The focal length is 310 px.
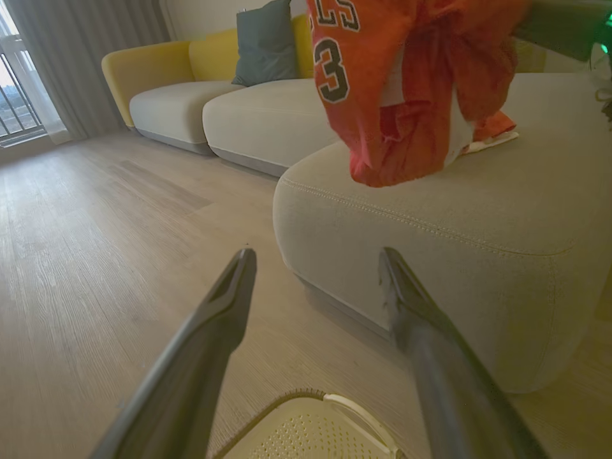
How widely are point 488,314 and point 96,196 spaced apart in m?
1.866

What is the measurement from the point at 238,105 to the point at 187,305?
0.930 meters

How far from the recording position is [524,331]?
36.5 centimetres

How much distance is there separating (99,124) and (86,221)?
7.041 feet

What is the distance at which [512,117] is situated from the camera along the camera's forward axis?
615 millimetres

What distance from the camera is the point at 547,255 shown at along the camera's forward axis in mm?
343

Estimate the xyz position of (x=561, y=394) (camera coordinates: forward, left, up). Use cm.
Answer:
(51.5, -44.9, -29.2)

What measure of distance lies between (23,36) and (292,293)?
10.890ft

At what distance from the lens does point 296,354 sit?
0.676 metres

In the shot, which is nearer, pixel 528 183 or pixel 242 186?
pixel 528 183

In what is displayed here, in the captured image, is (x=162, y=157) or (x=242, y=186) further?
(x=162, y=157)

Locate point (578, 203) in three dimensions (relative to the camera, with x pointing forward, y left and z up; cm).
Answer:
(38.2, -35.8, 3.4)

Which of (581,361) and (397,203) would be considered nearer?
(397,203)

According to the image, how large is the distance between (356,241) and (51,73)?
11.314ft

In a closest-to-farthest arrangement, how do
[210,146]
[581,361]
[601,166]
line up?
[601,166] < [581,361] < [210,146]

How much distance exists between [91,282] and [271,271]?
1.926 ft

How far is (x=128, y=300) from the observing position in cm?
91.7

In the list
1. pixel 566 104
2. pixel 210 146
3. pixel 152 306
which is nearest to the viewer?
pixel 566 104

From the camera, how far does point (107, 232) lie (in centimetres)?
130.0

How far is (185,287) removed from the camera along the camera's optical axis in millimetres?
928

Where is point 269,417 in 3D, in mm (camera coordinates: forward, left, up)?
(434, 50, -256)

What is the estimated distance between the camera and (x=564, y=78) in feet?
2.829

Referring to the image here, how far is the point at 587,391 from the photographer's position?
1.667ft
